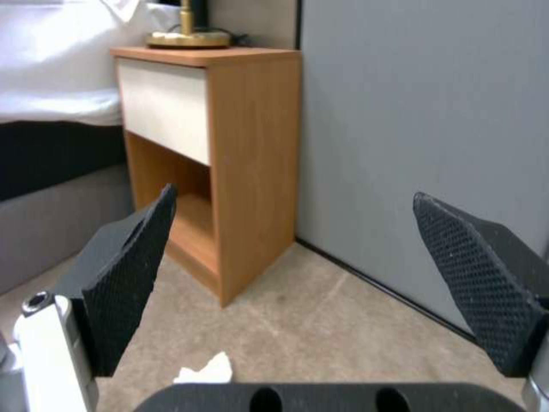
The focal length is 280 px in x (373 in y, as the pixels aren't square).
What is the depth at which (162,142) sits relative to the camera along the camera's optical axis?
665 millimetres

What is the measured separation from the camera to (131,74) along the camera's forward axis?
679 millimetres

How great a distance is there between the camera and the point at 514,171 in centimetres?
50.3

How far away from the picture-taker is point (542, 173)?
0.48 metres

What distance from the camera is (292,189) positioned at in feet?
2.70

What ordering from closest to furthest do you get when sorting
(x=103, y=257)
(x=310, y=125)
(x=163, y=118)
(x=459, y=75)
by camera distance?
(x=103, y=257) < (x=459, y=75) < (x=163, y=118) < (x=310, y=125)

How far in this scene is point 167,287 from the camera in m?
0.74

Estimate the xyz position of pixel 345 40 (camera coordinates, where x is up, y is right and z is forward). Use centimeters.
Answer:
(29.3, 16.7, 65.1)

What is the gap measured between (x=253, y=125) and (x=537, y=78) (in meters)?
0.52

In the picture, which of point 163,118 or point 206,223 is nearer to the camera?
point 163,118

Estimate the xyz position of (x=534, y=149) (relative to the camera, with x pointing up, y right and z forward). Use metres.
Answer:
(0.075, 0.455, 0.478)

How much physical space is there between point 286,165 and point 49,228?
26.01 inches

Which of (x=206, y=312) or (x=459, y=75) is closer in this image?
(x=459, y=75)

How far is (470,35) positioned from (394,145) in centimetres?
20.4

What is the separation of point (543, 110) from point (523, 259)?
0.55m

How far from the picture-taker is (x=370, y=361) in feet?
1.90

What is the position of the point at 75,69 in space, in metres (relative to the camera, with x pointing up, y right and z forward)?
(0.258, -0.497, 0.690)

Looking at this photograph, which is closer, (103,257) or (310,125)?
(103,257)

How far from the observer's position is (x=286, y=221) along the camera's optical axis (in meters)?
0.83

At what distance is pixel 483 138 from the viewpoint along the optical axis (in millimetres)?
521

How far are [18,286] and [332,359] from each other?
2.679 ft

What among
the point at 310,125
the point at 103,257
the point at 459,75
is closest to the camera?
the point at 103,257

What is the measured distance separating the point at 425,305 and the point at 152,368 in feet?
2.07
